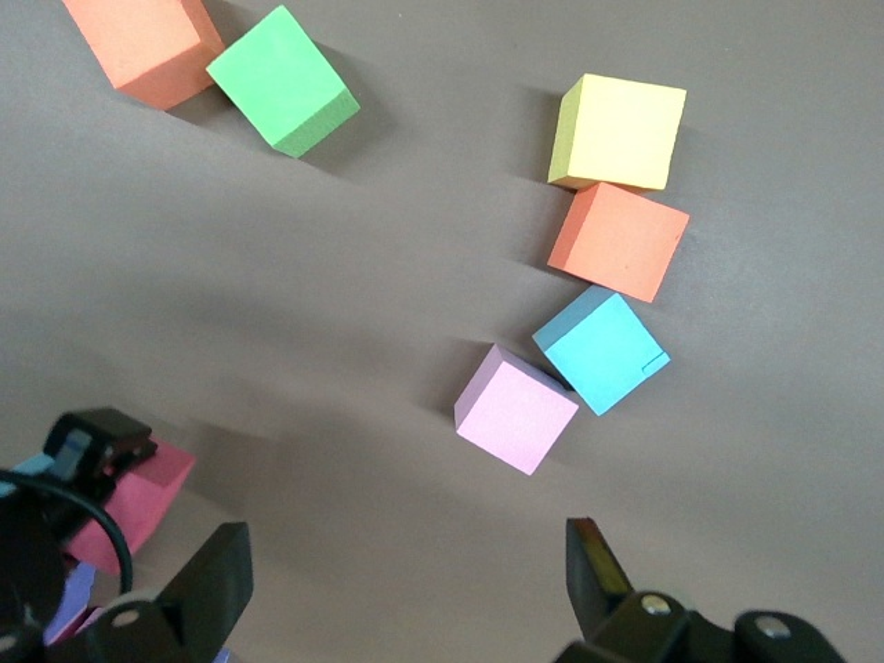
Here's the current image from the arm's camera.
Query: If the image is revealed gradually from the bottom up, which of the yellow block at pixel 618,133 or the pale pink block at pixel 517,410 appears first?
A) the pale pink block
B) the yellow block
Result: A
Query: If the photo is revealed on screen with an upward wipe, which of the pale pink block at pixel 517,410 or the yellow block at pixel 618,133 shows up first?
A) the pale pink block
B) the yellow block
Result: A
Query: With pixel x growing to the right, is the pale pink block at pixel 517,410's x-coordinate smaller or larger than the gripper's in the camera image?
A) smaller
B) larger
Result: B
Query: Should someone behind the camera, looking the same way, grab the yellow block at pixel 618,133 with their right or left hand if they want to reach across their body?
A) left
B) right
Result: A
